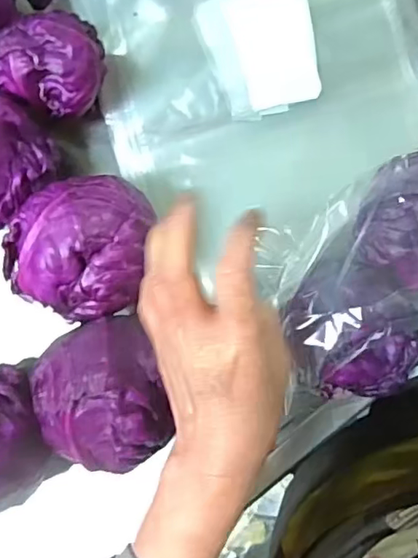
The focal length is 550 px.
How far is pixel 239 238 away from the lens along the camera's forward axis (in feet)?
0.902

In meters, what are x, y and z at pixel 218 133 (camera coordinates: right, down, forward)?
(0.008, -0.124, 0.465)

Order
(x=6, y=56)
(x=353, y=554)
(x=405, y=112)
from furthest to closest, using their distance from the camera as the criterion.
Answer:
(x=405, y=112) → (x=6, y=56) → (x=353, y=554)

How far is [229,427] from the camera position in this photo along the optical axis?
0.300 metres

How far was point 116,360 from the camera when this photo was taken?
1.204 feet

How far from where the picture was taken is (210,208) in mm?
472

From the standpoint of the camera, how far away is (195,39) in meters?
0.462

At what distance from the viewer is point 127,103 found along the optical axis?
0.466 metres

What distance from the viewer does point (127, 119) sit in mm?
466

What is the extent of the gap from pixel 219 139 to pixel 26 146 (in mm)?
155

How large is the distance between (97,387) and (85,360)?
0.064 feet

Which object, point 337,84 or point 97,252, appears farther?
point 337,84

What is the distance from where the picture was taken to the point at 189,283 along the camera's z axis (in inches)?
11.17

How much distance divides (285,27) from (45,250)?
0.270m

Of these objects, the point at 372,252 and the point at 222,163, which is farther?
the point at 222,163

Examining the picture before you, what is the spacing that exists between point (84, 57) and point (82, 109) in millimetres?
47

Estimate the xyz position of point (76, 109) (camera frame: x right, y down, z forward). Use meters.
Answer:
(-0.106, -0.136, 0.443)

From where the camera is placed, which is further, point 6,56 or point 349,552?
point 6,56

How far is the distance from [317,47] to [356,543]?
37.4 centimetres

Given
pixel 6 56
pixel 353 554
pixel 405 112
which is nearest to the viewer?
pixel 353 554

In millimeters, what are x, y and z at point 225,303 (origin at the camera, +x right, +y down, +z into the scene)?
(9, 12, 281)

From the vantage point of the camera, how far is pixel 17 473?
0.389m

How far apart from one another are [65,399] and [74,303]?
0.209 ft
